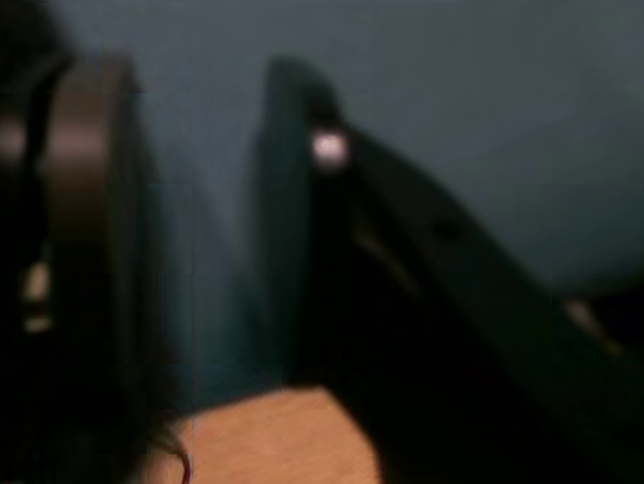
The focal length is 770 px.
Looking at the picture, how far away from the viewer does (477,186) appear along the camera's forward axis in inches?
4.95

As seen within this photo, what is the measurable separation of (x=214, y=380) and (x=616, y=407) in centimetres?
7.7

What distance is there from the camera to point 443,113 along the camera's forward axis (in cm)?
12.4

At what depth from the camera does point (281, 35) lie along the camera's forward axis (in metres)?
0.12

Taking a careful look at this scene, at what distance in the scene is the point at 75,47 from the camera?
0.12m

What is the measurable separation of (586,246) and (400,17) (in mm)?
45

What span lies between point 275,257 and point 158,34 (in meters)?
0.04

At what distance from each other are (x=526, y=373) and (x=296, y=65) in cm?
7.1

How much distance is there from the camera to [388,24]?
0.12 metres

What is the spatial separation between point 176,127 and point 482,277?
0.212 ft

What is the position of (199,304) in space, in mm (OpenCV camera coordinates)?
(-21, 10, 128)

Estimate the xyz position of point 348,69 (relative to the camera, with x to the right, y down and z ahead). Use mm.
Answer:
(4, -28, 123)

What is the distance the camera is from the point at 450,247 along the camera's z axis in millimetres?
81

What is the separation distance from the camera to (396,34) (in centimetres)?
12.3

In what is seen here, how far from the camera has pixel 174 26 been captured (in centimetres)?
12.3

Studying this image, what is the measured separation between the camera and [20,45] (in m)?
0.12

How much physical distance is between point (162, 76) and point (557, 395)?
8.3cm

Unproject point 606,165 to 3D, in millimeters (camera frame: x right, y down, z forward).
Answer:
(42, -12, 125)
